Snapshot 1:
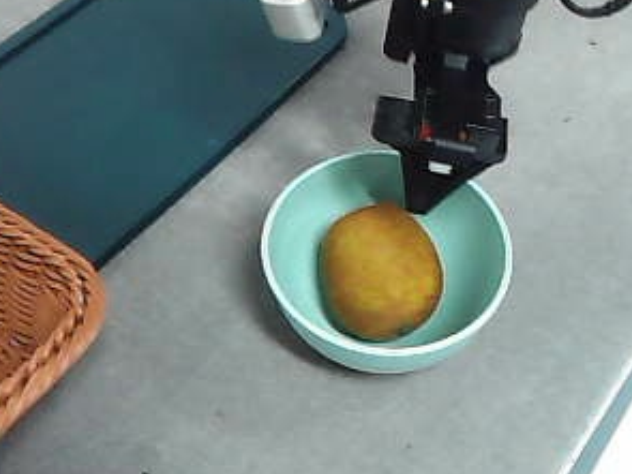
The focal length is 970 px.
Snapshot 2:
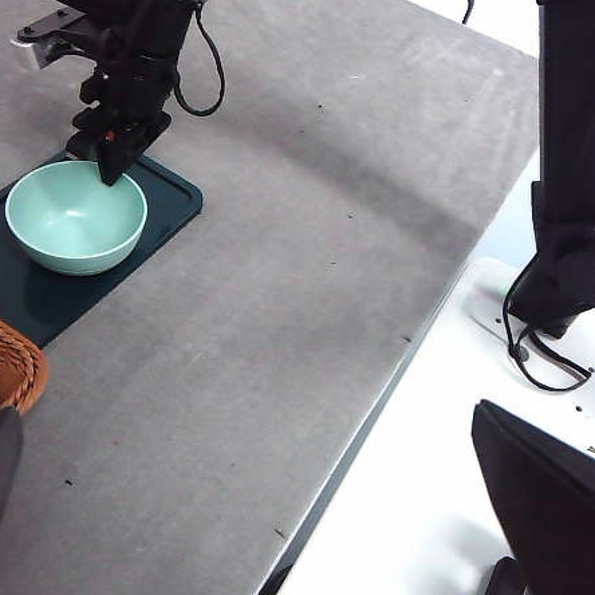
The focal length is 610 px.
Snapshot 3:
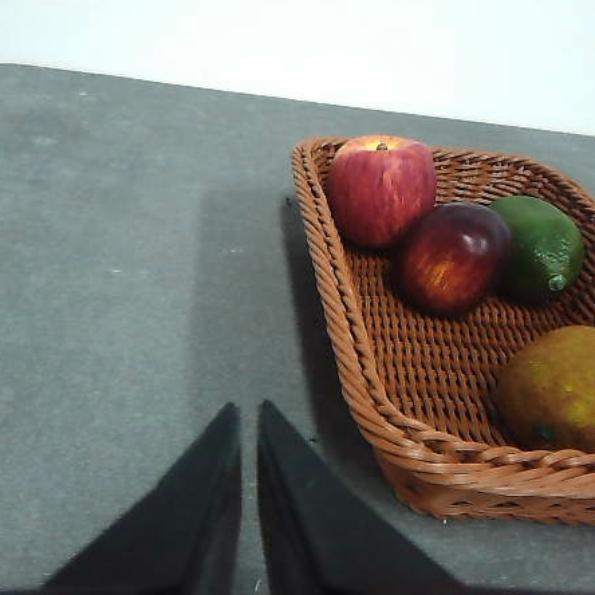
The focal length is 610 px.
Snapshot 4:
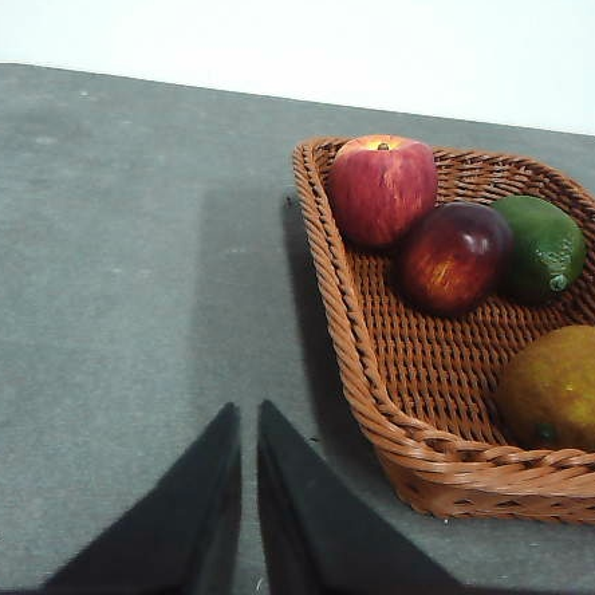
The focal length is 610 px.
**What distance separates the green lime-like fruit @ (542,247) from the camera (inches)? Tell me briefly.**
That's 13.8 inches.

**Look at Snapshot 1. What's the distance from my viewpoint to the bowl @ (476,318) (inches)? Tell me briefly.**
17.9 inches or so.

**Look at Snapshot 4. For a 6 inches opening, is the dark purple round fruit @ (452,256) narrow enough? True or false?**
True

